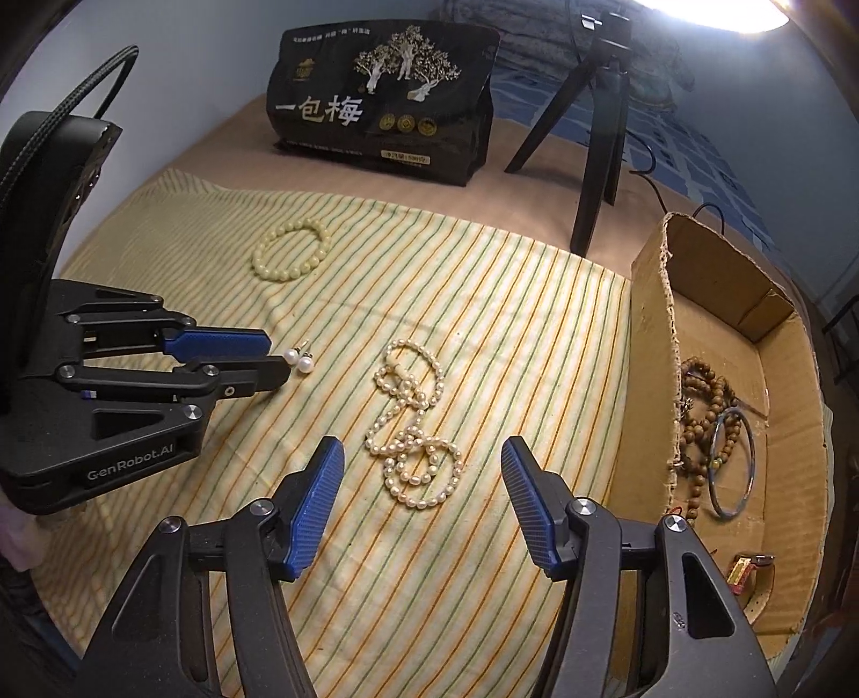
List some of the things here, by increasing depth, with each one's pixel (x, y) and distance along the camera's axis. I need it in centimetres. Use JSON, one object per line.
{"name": "pearl necklace", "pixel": [391, 378], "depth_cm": 16.8}
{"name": "striped cloth", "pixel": [529, 337], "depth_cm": 18.1}
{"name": "pearl necklace", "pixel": [268, 239], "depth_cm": 21.7}

